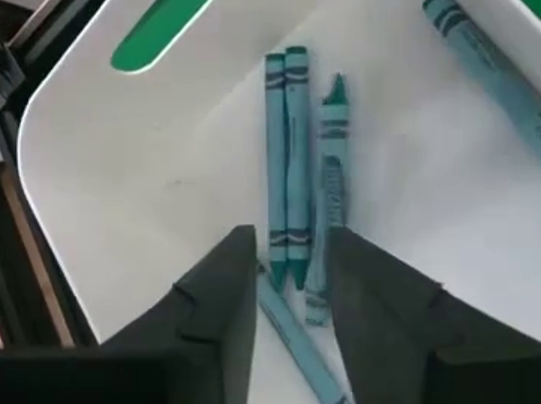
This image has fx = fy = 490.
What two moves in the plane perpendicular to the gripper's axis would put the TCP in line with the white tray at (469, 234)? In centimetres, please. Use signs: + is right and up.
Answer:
[+6.4, -2.3]
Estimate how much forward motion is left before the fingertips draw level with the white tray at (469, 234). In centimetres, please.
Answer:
4.9
